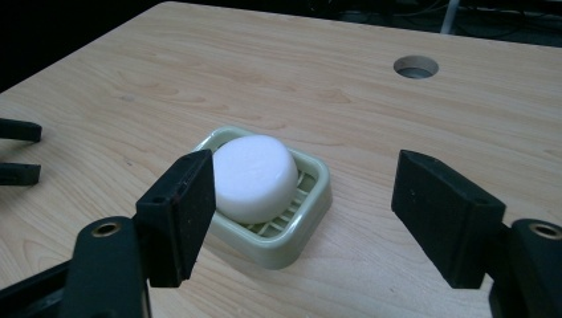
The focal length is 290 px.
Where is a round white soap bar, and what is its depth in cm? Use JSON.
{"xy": [256, 175], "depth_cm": 19.9}
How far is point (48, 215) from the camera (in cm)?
27.2
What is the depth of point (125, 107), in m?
0.37
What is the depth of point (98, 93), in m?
0.41
